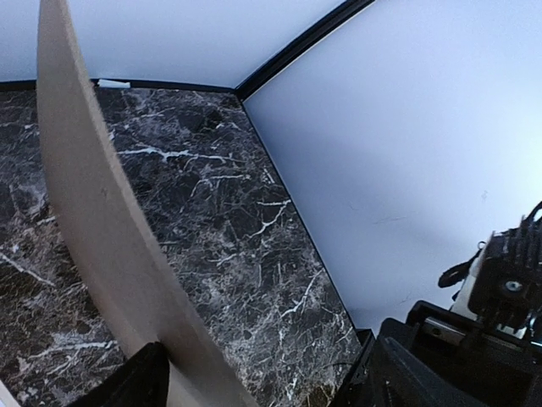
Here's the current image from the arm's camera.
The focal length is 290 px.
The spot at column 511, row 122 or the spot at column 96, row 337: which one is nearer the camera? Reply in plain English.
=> The closer one is the spot at column 96, row 337.
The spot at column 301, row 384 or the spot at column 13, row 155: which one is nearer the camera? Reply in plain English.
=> The closer one is the spot at column 13, row 155.
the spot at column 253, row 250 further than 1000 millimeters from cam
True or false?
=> false
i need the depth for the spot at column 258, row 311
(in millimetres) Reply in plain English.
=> The camera is 460 millimeters from the spot at column 258, row 311.
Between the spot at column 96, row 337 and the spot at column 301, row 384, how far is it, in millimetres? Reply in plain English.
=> Estimated: 361 millimeters.
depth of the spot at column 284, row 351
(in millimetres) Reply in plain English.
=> The depth is 461 millimeters.
